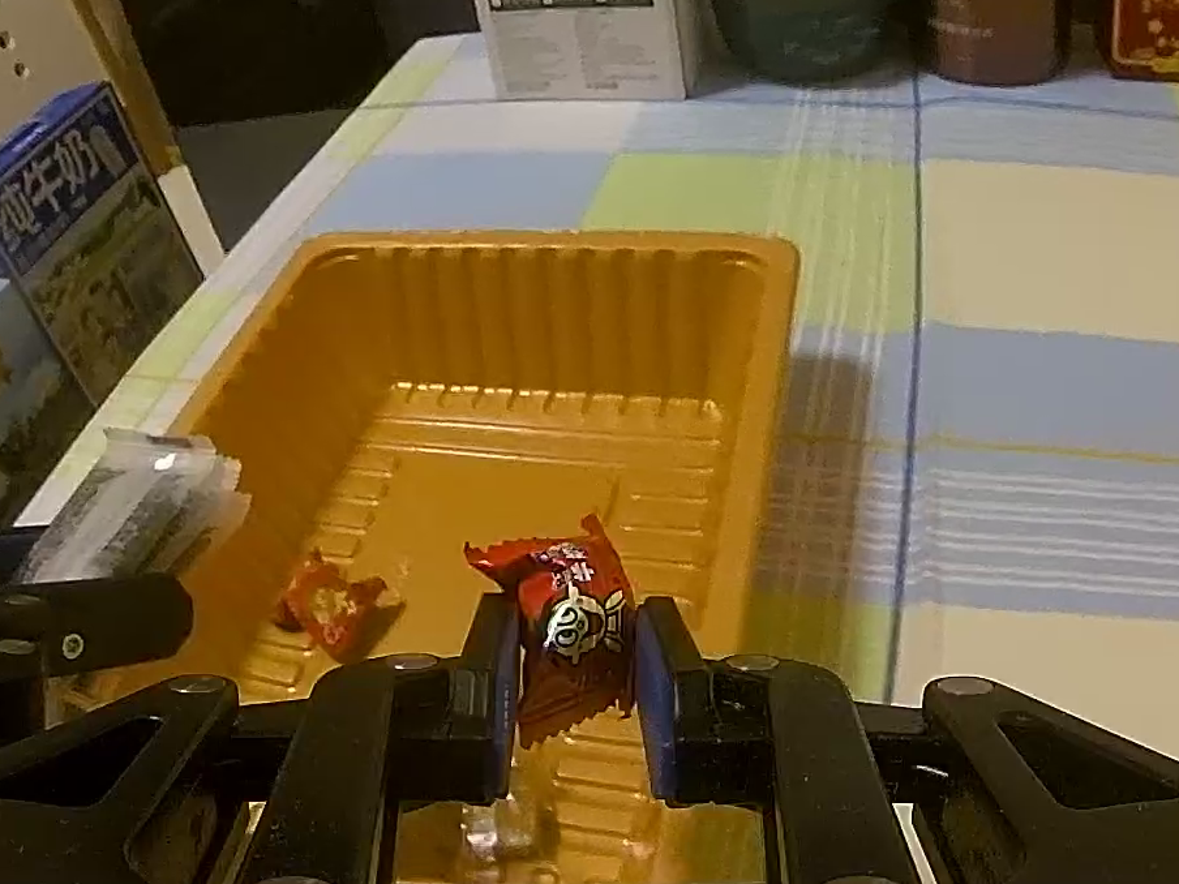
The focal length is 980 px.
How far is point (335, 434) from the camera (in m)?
0.410
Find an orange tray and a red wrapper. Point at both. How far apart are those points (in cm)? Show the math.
Orange tray: at (415, 398), depth ≈ 43.3 cm
Red wrapper: at (574, 592), depth ≈ 14.4 cm
Offset in the image plane ≈ 7.5 cm
Depth offset = 43.3 - 14.4 = 28.9 cm
Straight-line distance = √(offset in the image plane² + depth offset²) = √(7.5² + 28.9²) = 29.9 cm
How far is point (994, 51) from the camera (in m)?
0.546
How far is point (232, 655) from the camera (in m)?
0.335
